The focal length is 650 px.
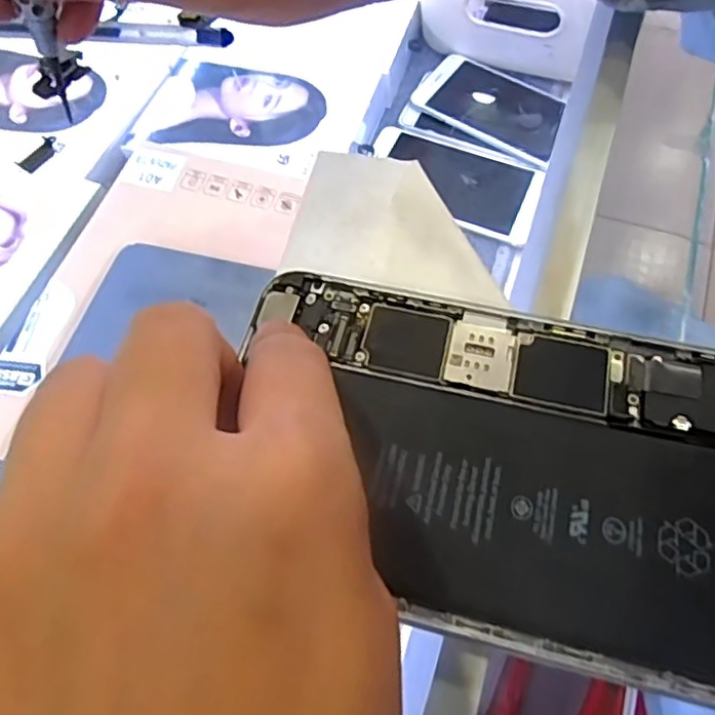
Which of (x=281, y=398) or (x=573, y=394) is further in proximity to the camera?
(x=573, y=394)

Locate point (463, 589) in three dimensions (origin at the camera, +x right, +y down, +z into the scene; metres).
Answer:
(0.024, 0.049, 0.155)

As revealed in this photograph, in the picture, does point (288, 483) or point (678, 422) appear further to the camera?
point (678, 422)

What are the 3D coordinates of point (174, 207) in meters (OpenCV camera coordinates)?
(-0.126, -0.106, 0.448)

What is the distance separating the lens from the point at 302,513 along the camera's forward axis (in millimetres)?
101

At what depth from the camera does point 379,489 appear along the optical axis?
0.538 ft

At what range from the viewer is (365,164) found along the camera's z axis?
20.7 centimetres

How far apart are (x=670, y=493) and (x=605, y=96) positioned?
141mm

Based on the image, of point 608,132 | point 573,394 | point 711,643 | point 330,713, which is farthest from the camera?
point 608,132

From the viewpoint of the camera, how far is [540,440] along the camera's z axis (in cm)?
16.5

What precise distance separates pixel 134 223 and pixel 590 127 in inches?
12.91

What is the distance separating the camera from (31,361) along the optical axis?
418mm

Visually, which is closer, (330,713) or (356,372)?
(330,713)

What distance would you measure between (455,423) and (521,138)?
1.705 feet

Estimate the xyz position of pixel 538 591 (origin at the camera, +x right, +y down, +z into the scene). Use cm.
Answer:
(4.0, 4.9, 15.2)

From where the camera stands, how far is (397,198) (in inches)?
7.73

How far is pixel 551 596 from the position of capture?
0.497 ft

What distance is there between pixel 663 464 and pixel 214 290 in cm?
31.3

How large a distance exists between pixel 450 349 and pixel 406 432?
0.025 metres

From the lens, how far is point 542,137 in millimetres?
608

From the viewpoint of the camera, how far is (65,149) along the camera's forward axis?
1.682 feet

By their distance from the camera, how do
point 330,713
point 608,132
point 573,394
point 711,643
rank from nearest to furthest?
point 330,713, point 711,643, point 573,394, point 608,132
